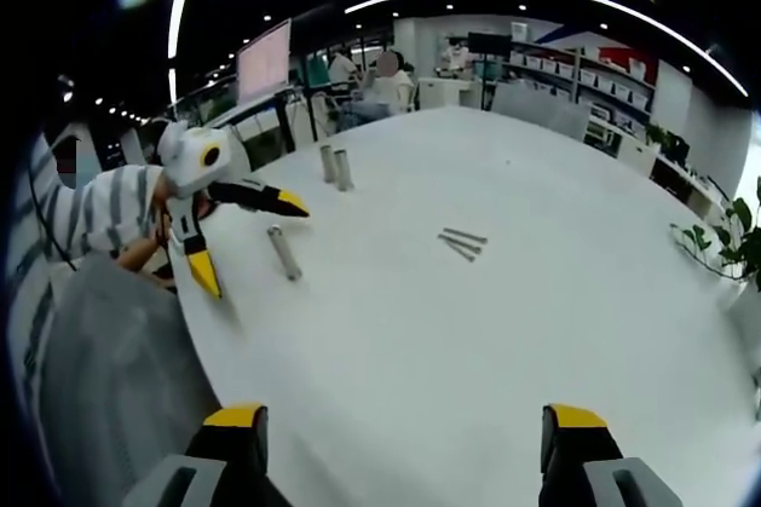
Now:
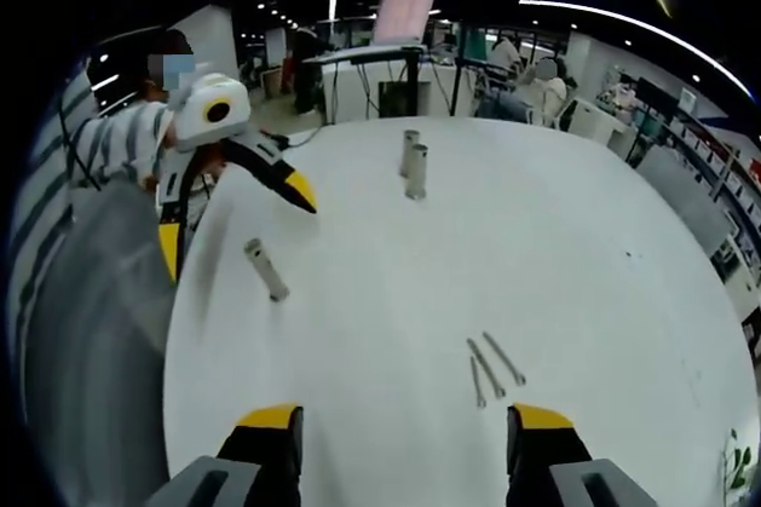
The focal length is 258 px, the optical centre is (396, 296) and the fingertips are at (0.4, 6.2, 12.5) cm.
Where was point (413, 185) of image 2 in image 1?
[342, 183]
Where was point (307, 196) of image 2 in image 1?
[299, 205]
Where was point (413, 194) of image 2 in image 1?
[346, 187]
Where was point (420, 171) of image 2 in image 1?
[345, 169]
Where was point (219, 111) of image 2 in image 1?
[212, 156]
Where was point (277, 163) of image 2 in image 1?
[265, 189]
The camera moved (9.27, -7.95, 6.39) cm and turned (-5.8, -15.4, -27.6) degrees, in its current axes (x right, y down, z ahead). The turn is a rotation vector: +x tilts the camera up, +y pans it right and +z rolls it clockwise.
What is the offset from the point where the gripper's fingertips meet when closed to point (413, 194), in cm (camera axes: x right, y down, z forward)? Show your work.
Match in image 1: (346, 187)
Lens distortion: small
Corrected for the turn = (346, 187) rotated by (5.8, 15.4, 27.6) degrees = (479, 159)
Shift in x = 479 - 413 = 66 px
Pixels from centre = 479 - 396 = 83 px
Depth = (focal length * move right - pixels from centre * move ahead) / shift = (258 * 9.27 - 83 * 6.39) / 66 = (2391.66 - 530.37) / 66 = 1861.29 / 66 = 28.2 cm
Right of the camera ≈ 1.9 cm
Down from the camera ≈ -11.9 cm
Offset = (right, down, depth) - fingertips = (1.9, -11.9, 28.2) - (0.4, 6.2, 12.5) = (1.5, -18.1, 15.7) cm
If I closed now, would that point be between the fingertips? no
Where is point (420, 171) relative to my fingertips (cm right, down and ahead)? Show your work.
Match in image 1: (345, 169)
Lens distortion: small
Corrected for the turn = (345, 169) rotated by (5.8, 15.4, 27.6) degrees = (487, 140)
Shift in x = 487 - 420 = 67 px
Pixels from centre = 487 - 396 = 91 px
Depth = (focal length * move right - pixels from centre * move ahead) / shift = (258 * 9.27 - 91 * 6.39) / 67 = (2391.66 - 581.49) / 67 = 1810.17 / 67 = 27.0 cm
Right of the camera ≈ 2.7 cm
Down from the camera ≈ -14.4 cm
Offset = (right, down, depth) - fingertips = (2.7, -14.4, 27.0) - (0.4, 6.2, 12.5) = (2.3, -20.6, 14.5) cm
If I closed now, would that point be between the fingertips? no
